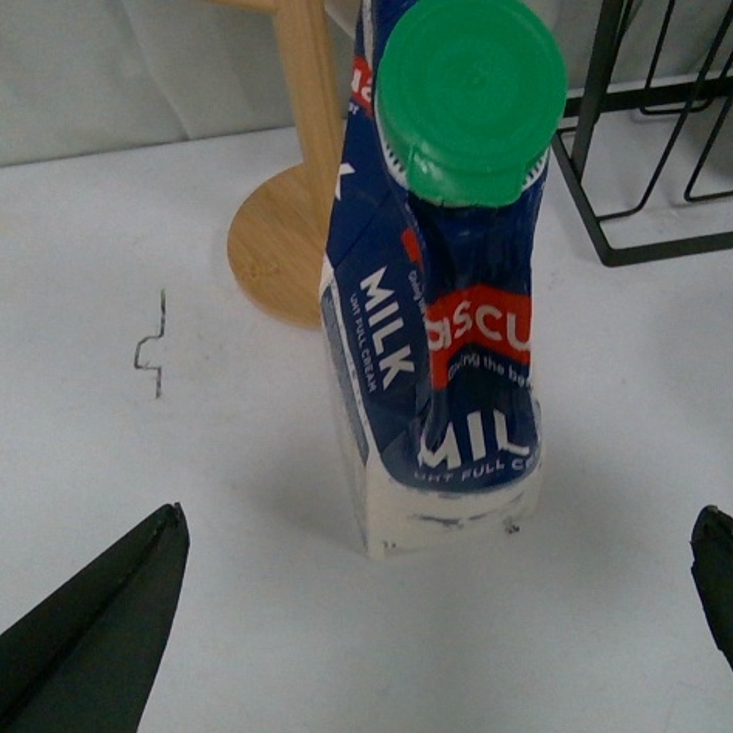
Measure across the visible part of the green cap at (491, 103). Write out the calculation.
Physical size ~ 2.8 cm
Endpoints: (376, 103), (563, 103)
Size in pixels = 563 - 376 = 187 px
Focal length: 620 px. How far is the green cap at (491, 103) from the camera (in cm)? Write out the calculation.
Depth = focal length * physical size / size in pixels = 620 * 2.8 / 187 = 9.3 cm
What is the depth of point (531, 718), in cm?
22.2
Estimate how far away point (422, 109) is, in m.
0.091
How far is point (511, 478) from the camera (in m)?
0.149
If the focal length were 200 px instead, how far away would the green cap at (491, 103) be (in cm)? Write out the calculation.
Depth = focal length * physical size / size in pixels = 200 * 2.8 / 187 = 3.0 cm
